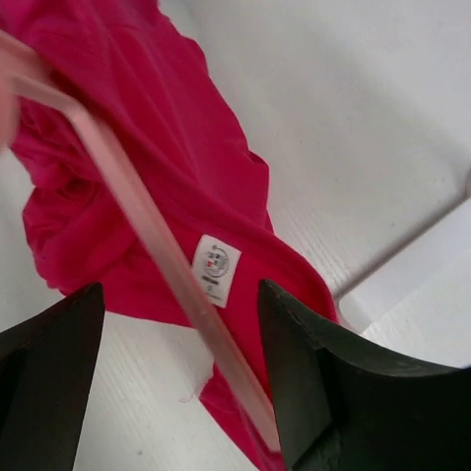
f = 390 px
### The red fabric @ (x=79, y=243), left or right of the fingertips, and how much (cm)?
Compared with the fingertips, the red fabric sits off to the side by 8.4 centimeters left.

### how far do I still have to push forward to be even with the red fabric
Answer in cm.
Depth-wise, along the approach, the red fabric lies in front of the fingers by 11.2 centimeters.

